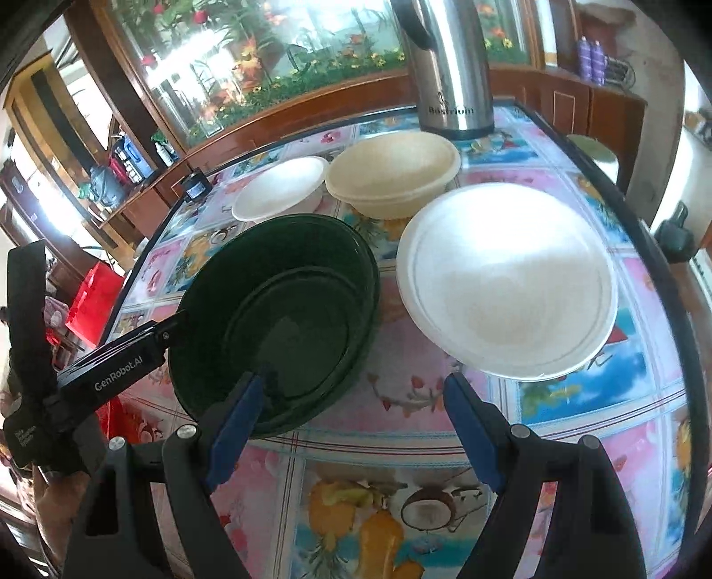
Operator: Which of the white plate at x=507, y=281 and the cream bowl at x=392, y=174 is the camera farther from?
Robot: cream bowl
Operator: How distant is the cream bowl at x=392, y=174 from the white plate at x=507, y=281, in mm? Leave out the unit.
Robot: 197
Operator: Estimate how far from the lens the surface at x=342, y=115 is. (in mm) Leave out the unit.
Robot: 989
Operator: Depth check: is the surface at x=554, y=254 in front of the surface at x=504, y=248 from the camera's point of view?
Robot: yep
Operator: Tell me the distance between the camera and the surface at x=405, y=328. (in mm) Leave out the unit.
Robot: 202
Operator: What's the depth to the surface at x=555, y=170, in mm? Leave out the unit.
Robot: 248
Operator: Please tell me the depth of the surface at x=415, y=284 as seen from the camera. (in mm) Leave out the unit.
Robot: 164
